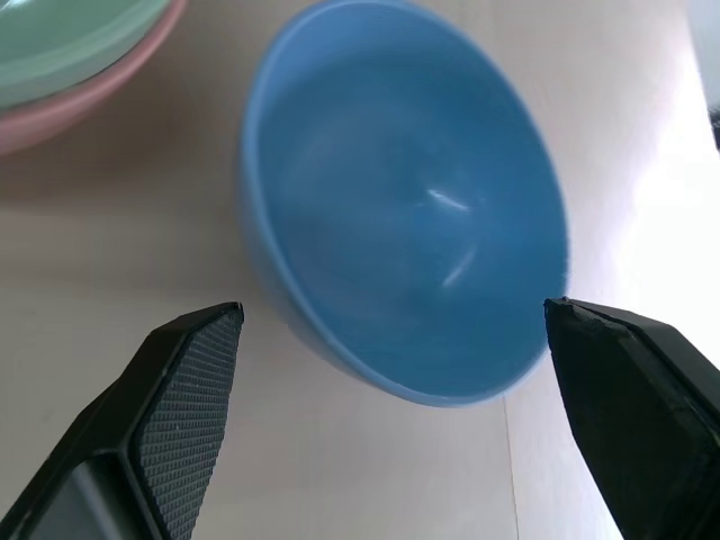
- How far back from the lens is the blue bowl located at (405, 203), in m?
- Roughly 0.203 m.
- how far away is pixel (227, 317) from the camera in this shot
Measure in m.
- Roughly 0.093 m.
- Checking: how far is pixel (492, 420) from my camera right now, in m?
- Roughly 0.231 m.
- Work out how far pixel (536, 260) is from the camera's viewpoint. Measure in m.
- Roughly 0.192 m.
